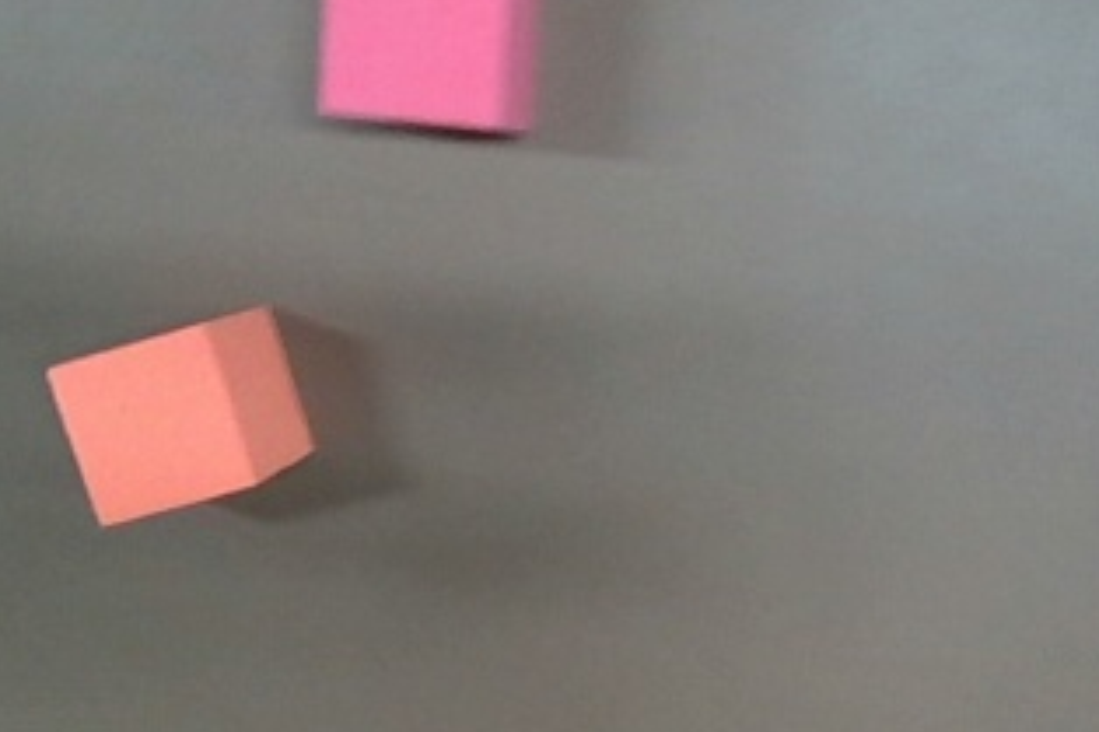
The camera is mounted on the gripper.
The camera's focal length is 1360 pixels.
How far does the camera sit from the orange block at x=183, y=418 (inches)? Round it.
18 in from the camera.
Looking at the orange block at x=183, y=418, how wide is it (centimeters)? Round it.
I'd estimate 8 cm.
